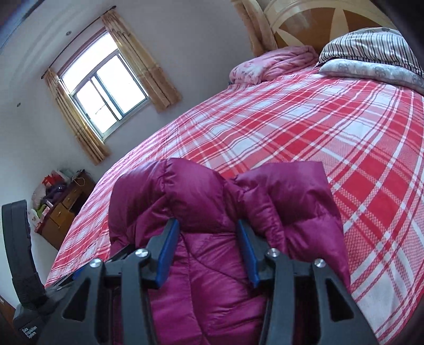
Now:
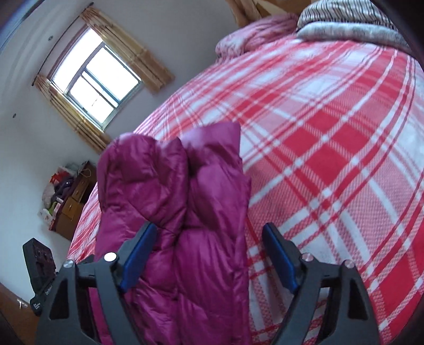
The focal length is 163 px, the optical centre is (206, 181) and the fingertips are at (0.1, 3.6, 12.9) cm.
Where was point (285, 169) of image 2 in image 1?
[351, 214]
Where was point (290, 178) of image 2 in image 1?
[358, 223]
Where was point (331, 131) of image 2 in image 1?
[382, 177]
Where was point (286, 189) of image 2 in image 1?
[356, 234]
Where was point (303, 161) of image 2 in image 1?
[366, 206]
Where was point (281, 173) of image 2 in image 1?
[349, 218]
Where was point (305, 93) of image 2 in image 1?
[349, 134]
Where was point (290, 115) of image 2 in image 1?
[341, 156]
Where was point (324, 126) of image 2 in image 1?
[376, 172]
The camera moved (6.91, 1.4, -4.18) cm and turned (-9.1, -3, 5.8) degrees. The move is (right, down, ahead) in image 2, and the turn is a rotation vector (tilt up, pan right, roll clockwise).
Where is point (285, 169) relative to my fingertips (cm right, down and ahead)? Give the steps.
In image 1: (351, 214)
Lens distortion: too large to triangulate
Estimated depth: about 15.3 cm
Right of the camera: about 8.1 cm
Down from the camera: about -1.2 cm
From the fingertips = (right, down, depth) - fingertips = (8.1, -1.2, 15.3) - (0.1, 3.6, 12.9) = (8.0, -4.8, 2.4) cm
Between the fingers? no
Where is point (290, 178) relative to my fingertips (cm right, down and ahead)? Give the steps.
In image 1: (358, 223)
Lens distortion: too large to triangulate
Estimated depth: about 14.3 cm
Right of the camera: about 8.2 cm
Down from the camera: about -0.3 cm
From the fingertips = (right, down, depth) - fingertips = (8.2, -0.3, 14.3) - (0.1, 3.6, 12.9) = (8.1, -3.9, 1.4) cm
Between the fingers? no
